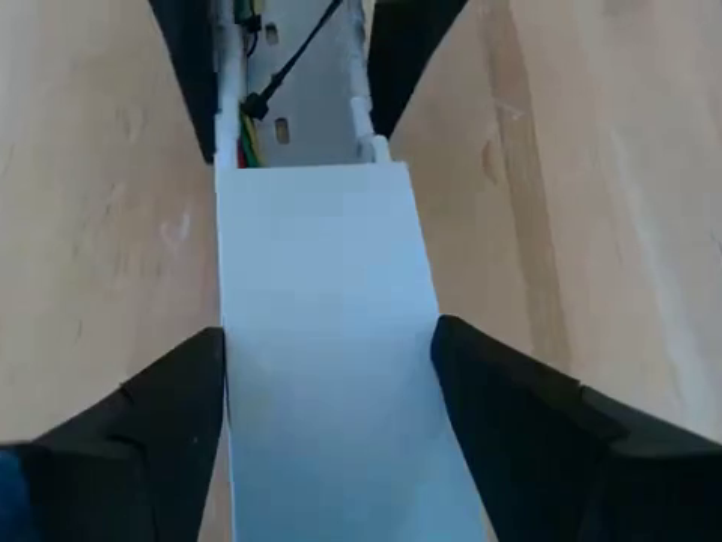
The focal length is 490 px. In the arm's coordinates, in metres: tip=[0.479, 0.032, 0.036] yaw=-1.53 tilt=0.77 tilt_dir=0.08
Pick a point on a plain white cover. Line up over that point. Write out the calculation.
Plain white cover: at (325, 316)
Where the gripper would land: (340, 355)
Gap right in the image ≈ -0.004 m
Gap up in the image ≈ 0.006 m
Image right, in the arm's axes = (cos(yaw), sin(yaw)) = (cos(-1.53), sin(-1.53)) = (0.041, -0.999)
Image up, in the arm's axes = (-sin(yaw), cos(yaw)) = (0.999, 0.041)
Move = gap right × image right + gap up × image up = -0.004 × (0.041, -0.999) + 0.006 × (0.999, 0.041) = (0.006, 0.004) m
New position = tip + move = (0.479, 0.032) + (0.006, 0.004) = (0.485, 0.036) m
Length of the move = √(0.006² + 0.004²) = 0.007 m
Lined up already (within 0.02 m)? 0.007 < 0.02, so yes
